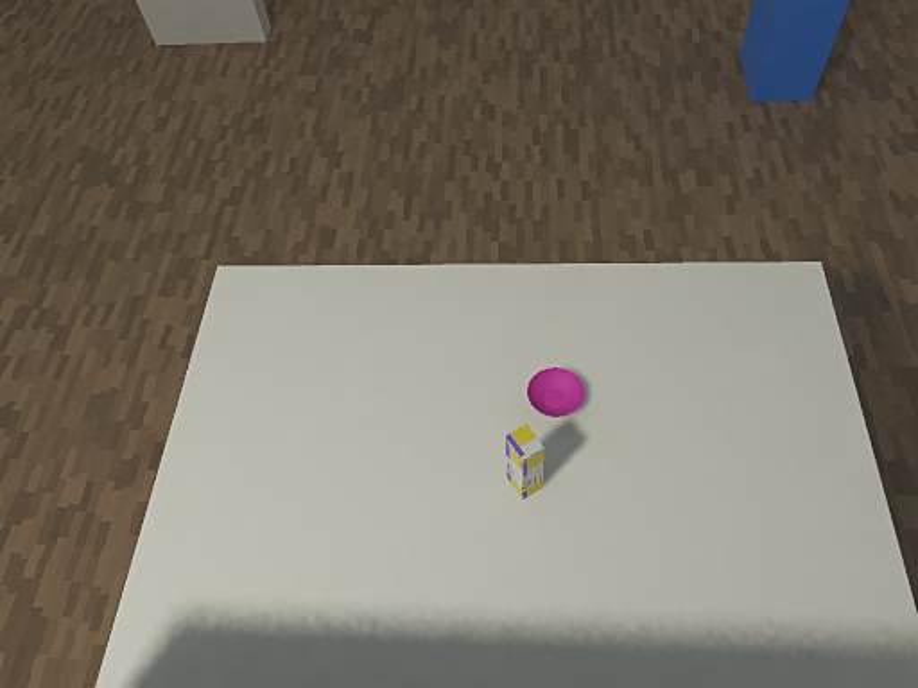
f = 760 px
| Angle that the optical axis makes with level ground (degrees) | 56 |
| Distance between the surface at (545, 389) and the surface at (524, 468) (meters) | 0.198 |
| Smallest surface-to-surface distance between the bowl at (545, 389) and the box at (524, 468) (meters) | 0.074 |
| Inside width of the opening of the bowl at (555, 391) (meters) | 0.079 |
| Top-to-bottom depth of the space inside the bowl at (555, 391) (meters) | 0.020 |
